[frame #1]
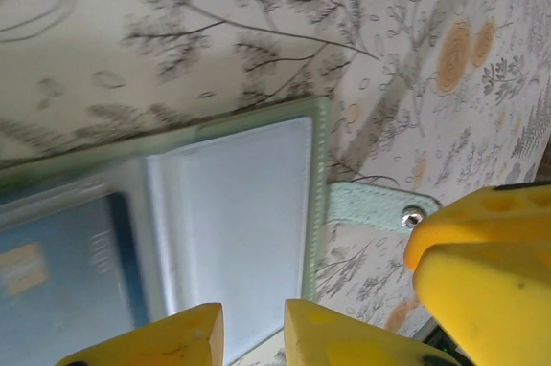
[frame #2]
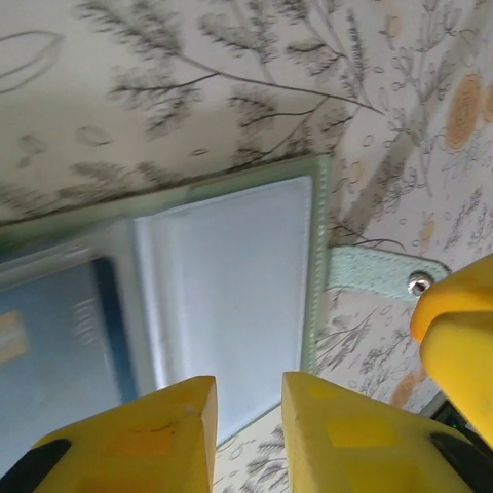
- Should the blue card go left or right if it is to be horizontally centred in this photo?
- right
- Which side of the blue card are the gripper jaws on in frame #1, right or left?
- right
